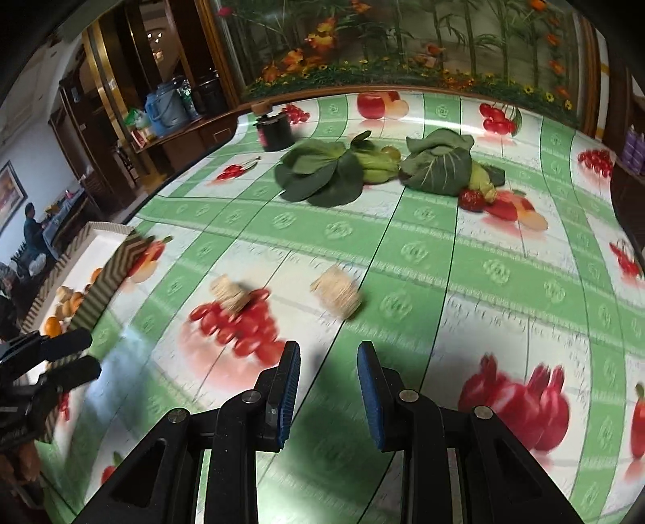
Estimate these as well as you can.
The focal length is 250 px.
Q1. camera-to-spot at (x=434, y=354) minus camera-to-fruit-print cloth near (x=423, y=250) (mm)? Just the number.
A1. -49

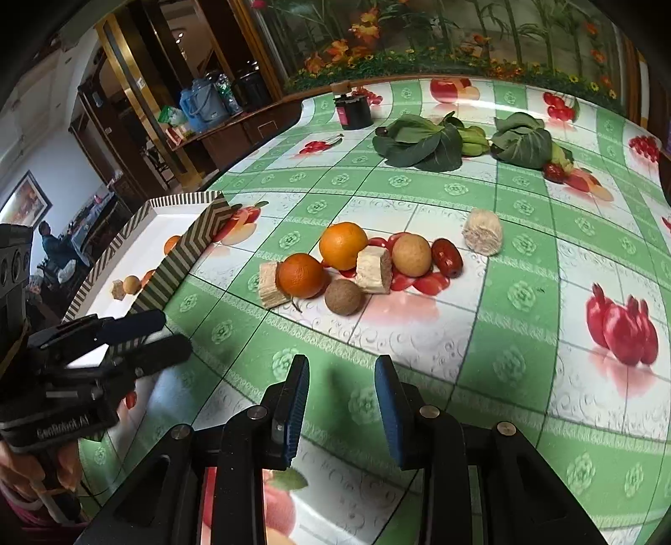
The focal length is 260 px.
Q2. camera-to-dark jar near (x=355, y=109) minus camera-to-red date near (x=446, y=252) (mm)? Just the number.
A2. 192

